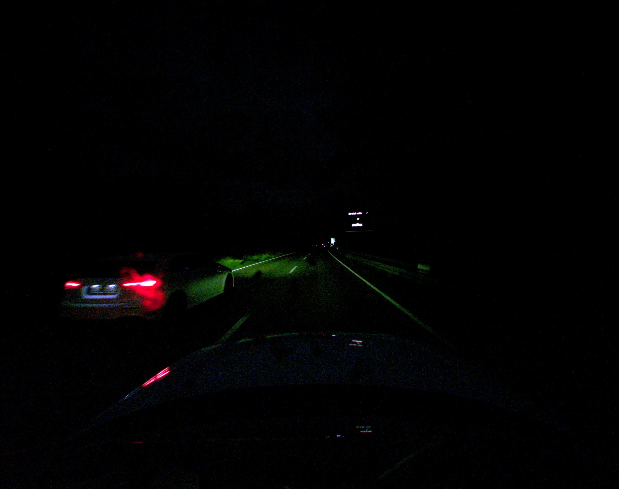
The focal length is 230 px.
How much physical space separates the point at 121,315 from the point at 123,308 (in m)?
0.10

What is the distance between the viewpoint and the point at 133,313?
11.5 ft

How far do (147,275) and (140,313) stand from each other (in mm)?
656

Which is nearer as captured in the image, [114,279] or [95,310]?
[95,310]

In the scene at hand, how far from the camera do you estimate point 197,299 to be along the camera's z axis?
542 centimetres

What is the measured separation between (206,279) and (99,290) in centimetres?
259

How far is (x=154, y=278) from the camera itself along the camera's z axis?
13.3ft

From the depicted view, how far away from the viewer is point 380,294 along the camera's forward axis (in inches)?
275

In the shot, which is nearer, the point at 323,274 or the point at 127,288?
the point at 127,288

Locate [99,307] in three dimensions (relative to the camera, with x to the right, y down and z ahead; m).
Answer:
(-2.83, 0.84, 3.06)

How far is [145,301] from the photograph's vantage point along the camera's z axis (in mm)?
3696

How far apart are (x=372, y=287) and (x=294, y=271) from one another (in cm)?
593

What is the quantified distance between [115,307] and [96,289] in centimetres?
33

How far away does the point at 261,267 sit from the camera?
15921mm

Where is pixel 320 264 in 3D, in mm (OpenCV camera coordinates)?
(514, 1634, 17817)

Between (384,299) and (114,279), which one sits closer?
(114,279)

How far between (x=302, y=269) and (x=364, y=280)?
5.75 metres

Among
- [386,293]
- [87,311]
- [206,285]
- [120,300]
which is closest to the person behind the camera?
[87,311]

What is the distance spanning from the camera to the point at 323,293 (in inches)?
282

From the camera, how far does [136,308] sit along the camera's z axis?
11.4ft

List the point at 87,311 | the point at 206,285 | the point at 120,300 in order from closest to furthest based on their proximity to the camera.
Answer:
1. the point at 87,311
2. the point at 120,300
3. the point at 206,285

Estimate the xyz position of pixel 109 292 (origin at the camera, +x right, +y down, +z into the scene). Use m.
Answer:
(-2.81, 0.67, 3.19)

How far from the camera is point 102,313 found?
120 inches
